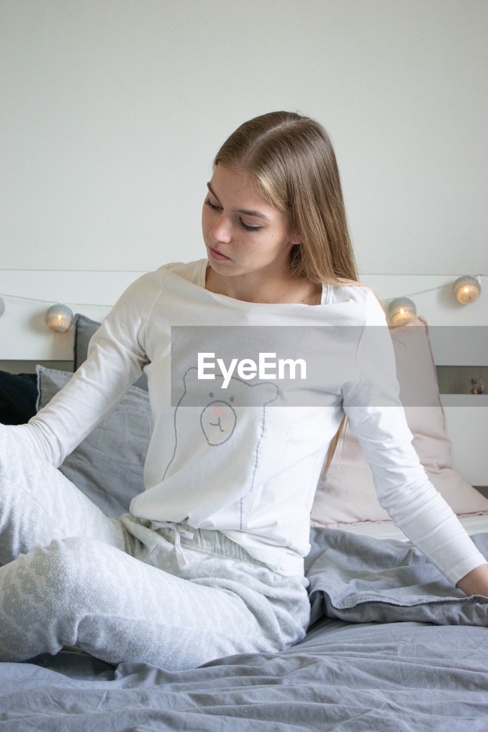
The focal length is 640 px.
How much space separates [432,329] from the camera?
82.6 inches

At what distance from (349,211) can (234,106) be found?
495 mm

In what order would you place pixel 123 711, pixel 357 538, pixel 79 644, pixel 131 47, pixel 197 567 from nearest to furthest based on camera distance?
1. pixel 123 711
2. pixel 79 644
3. pixel 197 567
4. pixel 357 538
5. pixel 131 47

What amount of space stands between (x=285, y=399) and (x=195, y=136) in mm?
1245

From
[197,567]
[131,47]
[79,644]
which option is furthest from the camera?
[131,47]

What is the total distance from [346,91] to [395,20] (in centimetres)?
26

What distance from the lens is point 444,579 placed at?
1.07 meters

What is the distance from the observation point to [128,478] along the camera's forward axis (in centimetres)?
143

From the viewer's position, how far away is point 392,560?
1186 millimetres

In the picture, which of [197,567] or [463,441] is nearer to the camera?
[197,567]

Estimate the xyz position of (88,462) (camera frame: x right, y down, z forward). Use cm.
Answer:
(-35, 22, 143)

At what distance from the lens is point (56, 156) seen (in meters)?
1.94

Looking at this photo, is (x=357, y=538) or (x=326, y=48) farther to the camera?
(x=326, y=48)

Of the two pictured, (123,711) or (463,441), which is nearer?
(123,711)

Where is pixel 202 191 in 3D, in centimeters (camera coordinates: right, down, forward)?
(-13, -56, 204)

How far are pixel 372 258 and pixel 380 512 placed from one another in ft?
3.01

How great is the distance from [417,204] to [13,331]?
4.44ft

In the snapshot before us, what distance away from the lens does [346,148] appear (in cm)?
207

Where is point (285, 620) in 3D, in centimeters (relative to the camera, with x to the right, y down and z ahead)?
(6, 39, 97)

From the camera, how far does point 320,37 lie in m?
2.00

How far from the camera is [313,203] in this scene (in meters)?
1.06

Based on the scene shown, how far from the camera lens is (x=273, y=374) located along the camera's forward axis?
1.07 m

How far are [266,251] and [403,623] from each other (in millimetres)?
608
